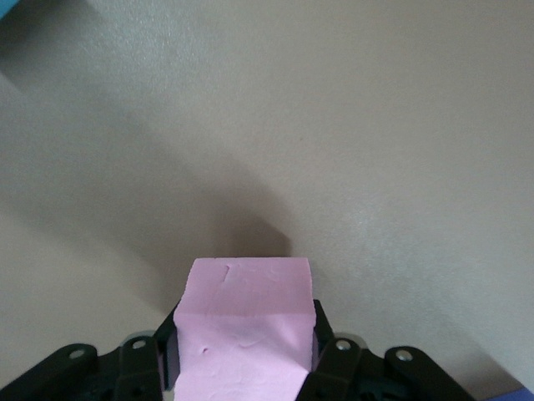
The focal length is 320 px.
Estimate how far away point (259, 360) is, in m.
0.131
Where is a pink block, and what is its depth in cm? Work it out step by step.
Position in the image: (245, 312)
Endpoints: (178, 329), (312, 329)
Size in pixels = 312 - 178 = 134 px
True size ≈ 5.4 cm
Depth = focal length × true size / size in pixels = 320 × 5.4 / 134 = 12.9 cm
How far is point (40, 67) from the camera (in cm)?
17.5
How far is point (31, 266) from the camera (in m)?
0.195
